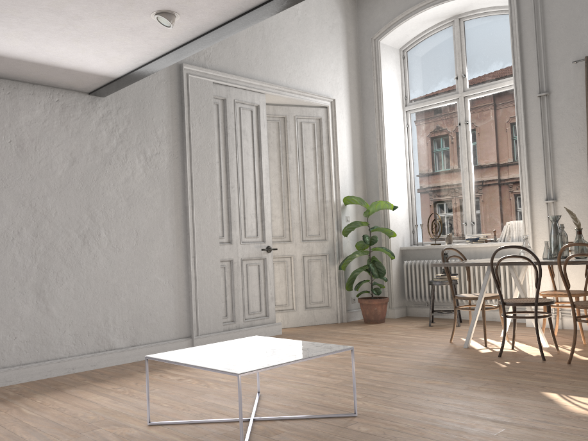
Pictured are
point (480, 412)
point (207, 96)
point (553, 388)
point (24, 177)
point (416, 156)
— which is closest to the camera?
point (480, 412)

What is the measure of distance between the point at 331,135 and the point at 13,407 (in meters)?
5.00

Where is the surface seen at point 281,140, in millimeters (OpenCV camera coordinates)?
(-155, -1012, 7217)

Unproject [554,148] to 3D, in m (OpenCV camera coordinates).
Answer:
(2.79, -0.77, 6.12)

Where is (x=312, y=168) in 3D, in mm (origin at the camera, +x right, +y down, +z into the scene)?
(240, -666, 7349)

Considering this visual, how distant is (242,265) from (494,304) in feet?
9.80

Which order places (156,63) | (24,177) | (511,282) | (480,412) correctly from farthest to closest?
(511,282)
(24,177)
(156,63)
(480,412)

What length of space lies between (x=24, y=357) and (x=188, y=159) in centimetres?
242

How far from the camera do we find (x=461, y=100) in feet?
24.3

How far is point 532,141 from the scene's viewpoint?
628 cm

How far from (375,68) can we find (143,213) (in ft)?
13.1

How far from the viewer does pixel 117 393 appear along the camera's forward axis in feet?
13.2

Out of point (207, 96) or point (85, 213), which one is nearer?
point (85, 213)

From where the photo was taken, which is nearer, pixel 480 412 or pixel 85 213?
pixel 480 412

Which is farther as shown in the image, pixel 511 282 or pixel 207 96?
pixel 511 282

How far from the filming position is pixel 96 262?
16.6ft

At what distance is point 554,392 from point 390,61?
215 inches

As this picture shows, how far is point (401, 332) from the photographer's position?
248 inches

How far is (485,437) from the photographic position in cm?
279

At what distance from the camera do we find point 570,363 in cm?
433

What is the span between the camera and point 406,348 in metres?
5.30

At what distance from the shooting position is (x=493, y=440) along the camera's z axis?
2735 millimetres

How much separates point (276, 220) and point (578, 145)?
347 cm
